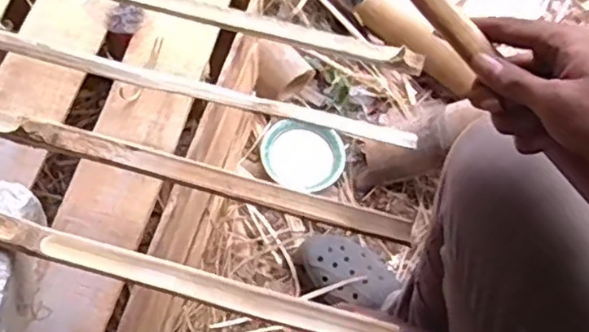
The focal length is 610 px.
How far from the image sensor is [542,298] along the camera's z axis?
0.49 m

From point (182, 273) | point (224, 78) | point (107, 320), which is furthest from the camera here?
point (224, 78)

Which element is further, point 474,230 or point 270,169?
point 270,169

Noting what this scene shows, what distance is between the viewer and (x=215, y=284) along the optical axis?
502 millimetres

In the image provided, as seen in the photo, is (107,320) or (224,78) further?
(224,78)

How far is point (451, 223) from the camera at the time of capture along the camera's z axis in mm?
539

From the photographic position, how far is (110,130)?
64.6 cm

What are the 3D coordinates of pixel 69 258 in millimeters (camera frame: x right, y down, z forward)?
(-185, 75, 484)

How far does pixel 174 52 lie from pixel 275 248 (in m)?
0.39

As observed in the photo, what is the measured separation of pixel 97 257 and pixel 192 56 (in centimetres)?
27.9

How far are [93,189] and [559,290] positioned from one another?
433mm

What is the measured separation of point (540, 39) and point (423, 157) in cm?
54.4

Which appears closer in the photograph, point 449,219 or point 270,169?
point 449,219

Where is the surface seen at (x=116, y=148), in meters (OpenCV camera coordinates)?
(-0.159, -0.016, 0.536)

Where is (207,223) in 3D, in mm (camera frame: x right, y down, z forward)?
(-136, 88, 936)

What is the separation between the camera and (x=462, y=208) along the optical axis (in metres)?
0.53

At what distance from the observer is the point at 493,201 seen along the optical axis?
0.51 meters

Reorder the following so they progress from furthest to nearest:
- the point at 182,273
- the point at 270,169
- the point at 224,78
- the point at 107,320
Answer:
the point at 270,169 → the point at 224,78 → the point at 107,320 → the point at 182,273

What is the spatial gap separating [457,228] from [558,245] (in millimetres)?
77

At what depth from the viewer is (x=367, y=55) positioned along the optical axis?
0.63 m

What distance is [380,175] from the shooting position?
3.270 feet

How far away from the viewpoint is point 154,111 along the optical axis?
0.65 meters

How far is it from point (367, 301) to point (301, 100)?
369 millimetres
